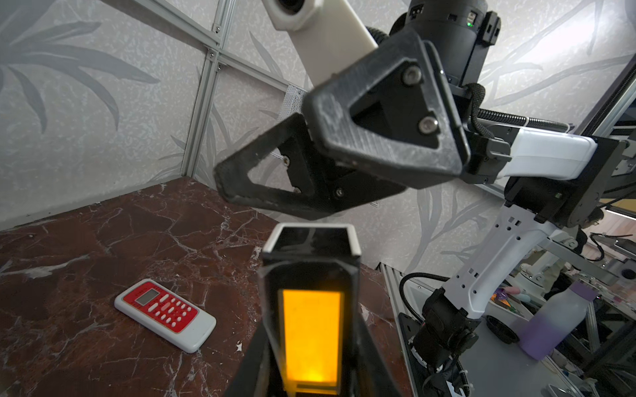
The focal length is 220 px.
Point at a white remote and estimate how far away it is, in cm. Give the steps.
Position in the image: (146, 302)
Opposite edges: (126, 289), (206, 338)
Size in the image = sqrt((206 - 126)**2 + (338 - 289)**2) = 94 px
Real size ~ 13.6 cm
Distance = focal length * real size / size in the image = 220 * 13.6 / 94 = 31.8 cm
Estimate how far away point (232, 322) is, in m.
0.369
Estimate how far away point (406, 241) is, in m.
0.748
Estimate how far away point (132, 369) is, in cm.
26.5
